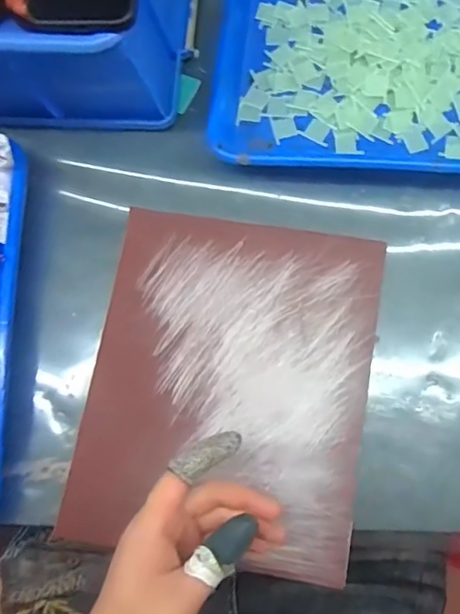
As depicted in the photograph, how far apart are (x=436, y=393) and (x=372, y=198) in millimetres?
177

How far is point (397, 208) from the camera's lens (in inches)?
17.11

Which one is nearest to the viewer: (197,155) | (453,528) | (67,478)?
(453,528)

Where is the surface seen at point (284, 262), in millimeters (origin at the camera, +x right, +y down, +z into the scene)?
(52, -38, 448)

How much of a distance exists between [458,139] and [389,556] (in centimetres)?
40.7

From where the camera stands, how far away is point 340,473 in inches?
15.84

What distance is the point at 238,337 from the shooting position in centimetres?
44.1

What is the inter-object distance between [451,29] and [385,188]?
17.0 centimetres

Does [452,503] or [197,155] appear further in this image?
[197,155]

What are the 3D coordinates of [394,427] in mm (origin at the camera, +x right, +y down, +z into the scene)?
(138, 99, 407)

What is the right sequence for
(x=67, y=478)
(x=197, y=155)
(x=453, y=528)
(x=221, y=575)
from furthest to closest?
(x=197, y=155)
(x=67, y=478)
(x=453, y=528)
(x=221, y=575)

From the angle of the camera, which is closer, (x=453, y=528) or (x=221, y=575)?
(x=221, y=575)

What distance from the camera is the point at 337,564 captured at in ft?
1.25

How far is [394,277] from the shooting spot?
1.400 feet

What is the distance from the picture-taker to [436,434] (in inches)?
15.70

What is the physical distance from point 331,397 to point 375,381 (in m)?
0.04

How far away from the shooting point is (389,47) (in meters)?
0.45

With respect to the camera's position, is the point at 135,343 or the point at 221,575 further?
the point at 135,343

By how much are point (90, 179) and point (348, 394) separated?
0.943 ft

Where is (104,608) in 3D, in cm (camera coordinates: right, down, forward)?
(-7.2, 18.2, 32.5)

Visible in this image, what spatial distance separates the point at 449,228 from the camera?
1.394 ft

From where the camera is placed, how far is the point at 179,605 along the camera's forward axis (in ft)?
1.02

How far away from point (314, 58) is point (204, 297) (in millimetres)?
243
